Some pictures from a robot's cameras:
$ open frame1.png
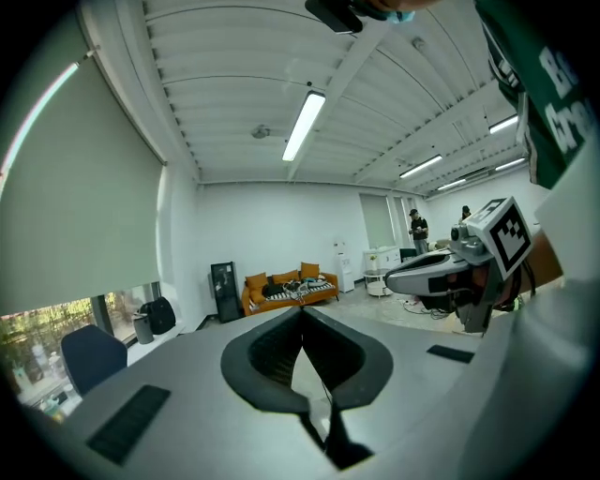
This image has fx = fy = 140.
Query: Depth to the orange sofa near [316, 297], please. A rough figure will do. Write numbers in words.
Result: two hundred sixty-six centimetres
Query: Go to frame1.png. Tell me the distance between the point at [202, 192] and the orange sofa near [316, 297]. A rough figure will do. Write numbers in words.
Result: three hundred fifty-eight centimetres
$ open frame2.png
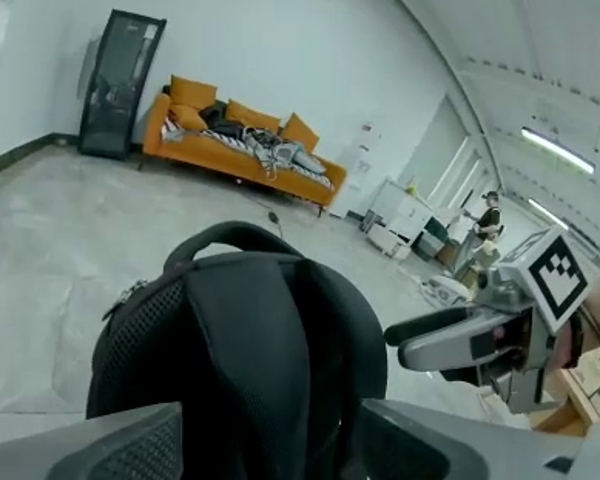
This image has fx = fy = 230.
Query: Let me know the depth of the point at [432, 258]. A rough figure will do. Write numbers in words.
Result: four hundred thirty-seven centimetres
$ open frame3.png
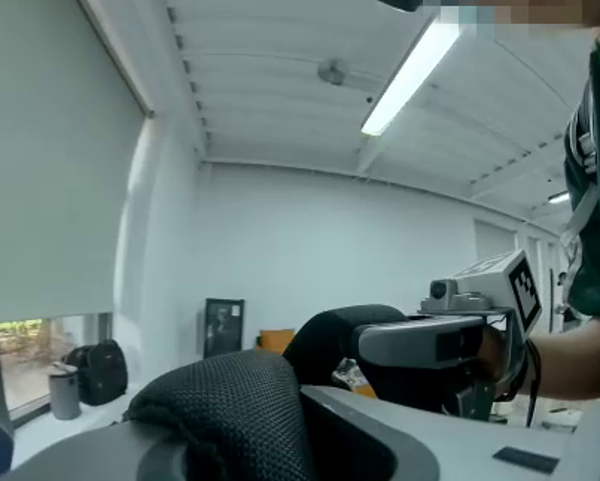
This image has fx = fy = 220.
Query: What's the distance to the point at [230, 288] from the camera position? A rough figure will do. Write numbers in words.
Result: two hundred seventy-nine centimetres
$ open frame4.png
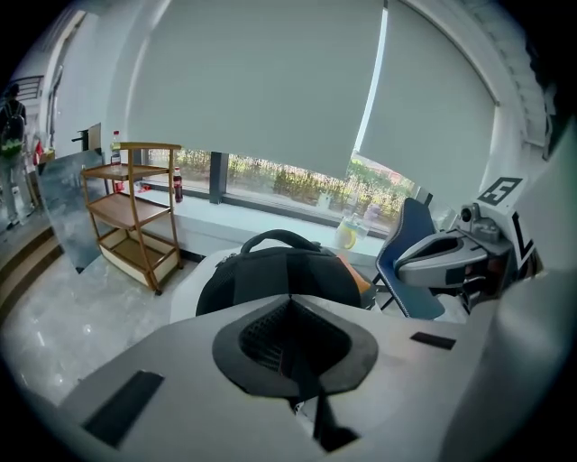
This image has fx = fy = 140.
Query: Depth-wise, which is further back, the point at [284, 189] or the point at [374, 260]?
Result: the point at [284, 189]
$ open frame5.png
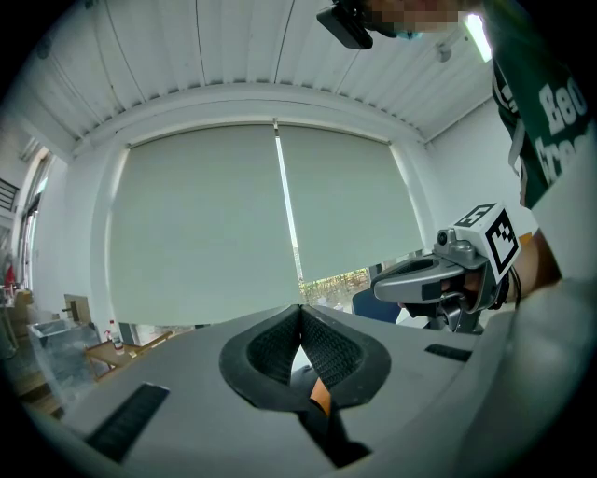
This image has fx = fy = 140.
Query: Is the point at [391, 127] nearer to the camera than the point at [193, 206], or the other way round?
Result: the point at [193, 206]
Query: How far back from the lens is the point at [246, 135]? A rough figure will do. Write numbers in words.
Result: one hundred thirty-two centimetres
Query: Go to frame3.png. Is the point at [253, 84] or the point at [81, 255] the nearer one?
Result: the point at [81, 255]
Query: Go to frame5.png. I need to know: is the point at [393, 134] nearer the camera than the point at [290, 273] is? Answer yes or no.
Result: no
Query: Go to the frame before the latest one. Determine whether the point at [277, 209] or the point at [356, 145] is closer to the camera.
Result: the point at [356, 145]
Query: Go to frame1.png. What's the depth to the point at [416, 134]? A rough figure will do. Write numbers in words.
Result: two hundred fifteen centimetres
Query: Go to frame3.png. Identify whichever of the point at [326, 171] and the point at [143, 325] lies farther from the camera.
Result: the point at [326, 171]
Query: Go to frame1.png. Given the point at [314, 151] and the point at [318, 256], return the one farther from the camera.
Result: the point at [318, 256]
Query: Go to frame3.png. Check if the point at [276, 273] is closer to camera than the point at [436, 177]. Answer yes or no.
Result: yes
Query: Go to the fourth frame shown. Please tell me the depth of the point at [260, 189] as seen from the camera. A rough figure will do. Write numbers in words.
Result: one hundred seven centimetres
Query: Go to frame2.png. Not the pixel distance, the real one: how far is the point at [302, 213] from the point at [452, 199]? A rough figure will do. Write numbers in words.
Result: five hundred four centimetres
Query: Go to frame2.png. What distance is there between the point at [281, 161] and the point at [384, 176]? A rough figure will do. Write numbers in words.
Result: two hundred forty-eight centimetres
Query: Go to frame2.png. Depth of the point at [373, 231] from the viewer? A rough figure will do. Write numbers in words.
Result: three hundred centimetres
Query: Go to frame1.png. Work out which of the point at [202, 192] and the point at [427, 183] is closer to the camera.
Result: the point at [202, 192]
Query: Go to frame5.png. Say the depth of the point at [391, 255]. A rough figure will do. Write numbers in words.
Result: one hundred fifty-two centimetres
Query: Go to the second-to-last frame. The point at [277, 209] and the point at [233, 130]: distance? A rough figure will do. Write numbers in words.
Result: sixty-three centimetres
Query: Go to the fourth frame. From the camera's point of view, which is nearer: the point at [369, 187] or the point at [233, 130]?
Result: the point at [233, 130]
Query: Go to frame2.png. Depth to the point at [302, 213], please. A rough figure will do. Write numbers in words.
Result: two hundred fifty-six centimetres
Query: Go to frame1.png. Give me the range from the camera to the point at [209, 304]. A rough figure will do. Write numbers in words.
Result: two hundred fifty-eight centimetres
